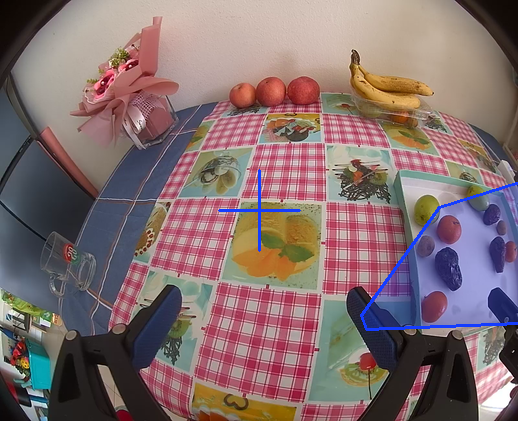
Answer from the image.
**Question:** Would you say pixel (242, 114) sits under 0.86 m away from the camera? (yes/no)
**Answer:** yes

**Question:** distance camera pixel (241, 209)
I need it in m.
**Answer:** In this image, the depth of pixel (241, 209) is roughly 0.280 m.

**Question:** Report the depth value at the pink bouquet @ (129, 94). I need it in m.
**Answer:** From the lens, the pink bouquet @ (129, 94) is about 0.263 m away.

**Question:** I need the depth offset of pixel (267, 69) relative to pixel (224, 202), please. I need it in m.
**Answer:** The distance from the camera to pixel (267, 69) minus the distance to pixel (224, 202) comes out to 0.114 m.

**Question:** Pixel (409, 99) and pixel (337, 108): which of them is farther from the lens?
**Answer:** Between pixel (337, 108) and pixel (409, 99), the one that lies farther from the camera is pixel (337, 108).

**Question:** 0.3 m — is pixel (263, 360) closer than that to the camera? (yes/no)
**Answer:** yes

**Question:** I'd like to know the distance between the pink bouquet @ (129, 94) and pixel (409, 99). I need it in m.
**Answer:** The distance from the pink bouquet @ (129, 94) to pixel (409, 99) is 0.573 m.

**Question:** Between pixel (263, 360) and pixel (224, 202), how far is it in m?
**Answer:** The vector from pixel (224, 202) to pixel (263, 360) has a length of 0.219 m.

